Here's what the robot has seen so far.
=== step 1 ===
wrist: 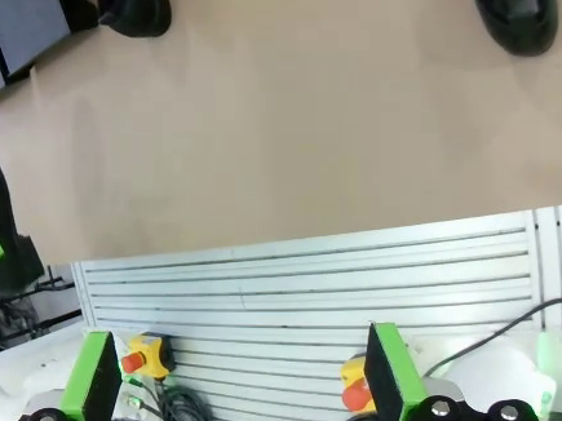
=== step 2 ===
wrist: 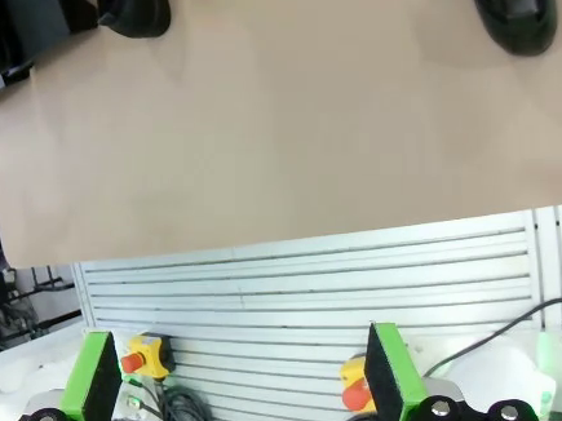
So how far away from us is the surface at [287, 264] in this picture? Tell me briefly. Around 74.5 cm.
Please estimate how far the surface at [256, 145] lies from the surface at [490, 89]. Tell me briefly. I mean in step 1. Straight line: 28.3 cm.
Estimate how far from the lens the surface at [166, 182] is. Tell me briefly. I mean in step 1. The camera is 66.0 cm from the surface at [166, 182].
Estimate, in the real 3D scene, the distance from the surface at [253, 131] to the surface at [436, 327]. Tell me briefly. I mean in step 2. Somewhere around 36.9 cm.
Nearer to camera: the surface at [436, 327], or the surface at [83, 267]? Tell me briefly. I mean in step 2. The surface at [436, 327], by the look of it.
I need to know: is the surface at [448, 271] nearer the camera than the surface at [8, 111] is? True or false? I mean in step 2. true
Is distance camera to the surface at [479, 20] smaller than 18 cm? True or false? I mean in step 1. false
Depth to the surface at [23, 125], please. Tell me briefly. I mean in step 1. About 85.1 cm.
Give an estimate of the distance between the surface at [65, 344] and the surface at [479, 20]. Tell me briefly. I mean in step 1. Straight line: 119.2 cm.
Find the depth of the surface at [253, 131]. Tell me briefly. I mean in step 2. 56.7 cm.
